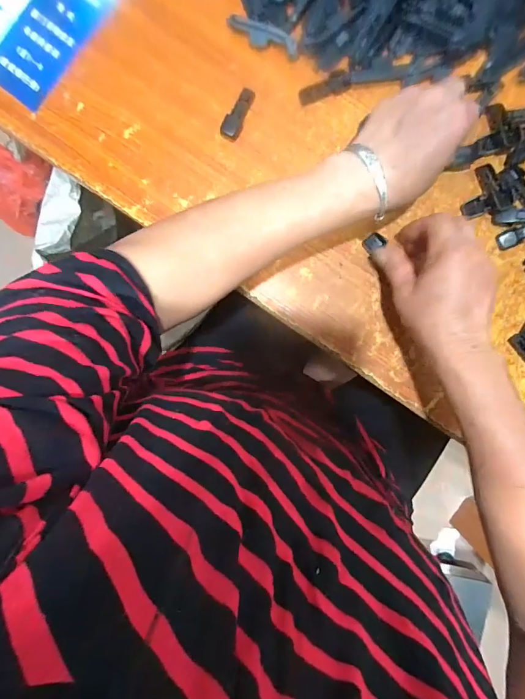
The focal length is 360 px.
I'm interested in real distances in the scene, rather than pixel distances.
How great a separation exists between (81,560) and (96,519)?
1.7cm

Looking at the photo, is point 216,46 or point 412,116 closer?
point 412,116

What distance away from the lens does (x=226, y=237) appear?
27.0 cm

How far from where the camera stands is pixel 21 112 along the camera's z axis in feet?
1.238

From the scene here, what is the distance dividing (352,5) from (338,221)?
24.0 cm

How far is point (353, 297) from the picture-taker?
1.215 ft

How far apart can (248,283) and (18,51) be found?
0.338 meters

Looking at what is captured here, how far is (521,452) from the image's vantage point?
259mm

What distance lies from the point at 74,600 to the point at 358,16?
1.592 feet

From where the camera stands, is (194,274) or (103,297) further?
(194,274)

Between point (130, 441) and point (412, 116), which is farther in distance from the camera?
point (412, 116)

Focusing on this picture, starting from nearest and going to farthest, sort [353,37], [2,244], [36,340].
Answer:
[36,340] → [353,37] → [2,244]

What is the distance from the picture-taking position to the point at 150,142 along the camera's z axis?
14.72 inches

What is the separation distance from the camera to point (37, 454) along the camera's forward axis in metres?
0.155

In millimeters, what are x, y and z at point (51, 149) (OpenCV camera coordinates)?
(-218, -207, 375)

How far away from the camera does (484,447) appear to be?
270mm

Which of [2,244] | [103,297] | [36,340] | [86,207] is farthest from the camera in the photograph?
[2,244]

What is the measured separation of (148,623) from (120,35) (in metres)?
0.501

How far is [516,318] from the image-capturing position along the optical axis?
36.5cm

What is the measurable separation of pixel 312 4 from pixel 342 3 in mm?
29

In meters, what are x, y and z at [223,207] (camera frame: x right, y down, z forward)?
(-0.030, -0.109, 0.279)

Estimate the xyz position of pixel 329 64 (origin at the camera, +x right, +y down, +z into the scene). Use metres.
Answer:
(0.066, -0.283, 0.360)

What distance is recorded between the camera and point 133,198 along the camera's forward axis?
0.374 metres
